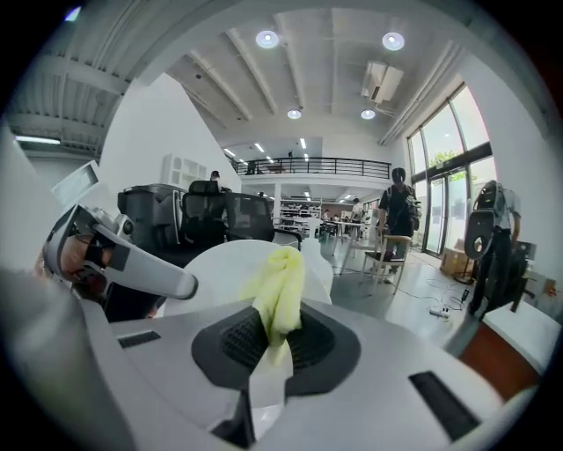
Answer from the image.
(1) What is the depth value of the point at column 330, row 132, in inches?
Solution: about 184 in
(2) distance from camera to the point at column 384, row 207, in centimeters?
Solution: about 165 cm
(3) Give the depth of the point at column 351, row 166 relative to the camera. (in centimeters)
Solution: about 492 cm
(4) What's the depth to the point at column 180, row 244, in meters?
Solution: about 1.13 m
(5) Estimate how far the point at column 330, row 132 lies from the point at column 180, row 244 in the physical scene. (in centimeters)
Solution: about 631 cm
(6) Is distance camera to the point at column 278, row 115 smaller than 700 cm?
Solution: yep
